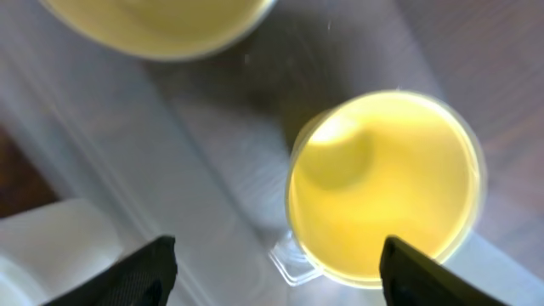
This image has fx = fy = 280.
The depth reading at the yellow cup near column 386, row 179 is 16.9 cm.
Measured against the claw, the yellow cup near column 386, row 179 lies right.
